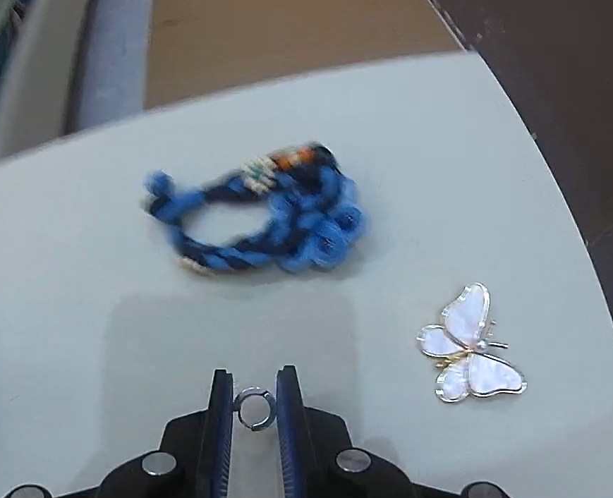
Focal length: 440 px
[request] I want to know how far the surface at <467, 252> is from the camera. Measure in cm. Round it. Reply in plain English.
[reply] 16 centimetres, roughly.
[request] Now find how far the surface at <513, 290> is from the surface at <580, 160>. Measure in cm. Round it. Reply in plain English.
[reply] Approximately 56 centimetres.
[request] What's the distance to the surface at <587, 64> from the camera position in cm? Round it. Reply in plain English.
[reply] Depth: 49 centimetres.
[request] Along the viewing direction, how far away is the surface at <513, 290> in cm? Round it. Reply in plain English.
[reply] Approximately 15 centimetres.
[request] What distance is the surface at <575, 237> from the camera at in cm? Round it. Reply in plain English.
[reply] It's about 16 centimetres away.
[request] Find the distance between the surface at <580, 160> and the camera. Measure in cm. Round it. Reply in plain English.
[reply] Roughly 57 centimetres from the viewpoint.
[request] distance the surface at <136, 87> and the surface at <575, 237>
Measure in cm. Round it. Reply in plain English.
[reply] ~88 centimetres
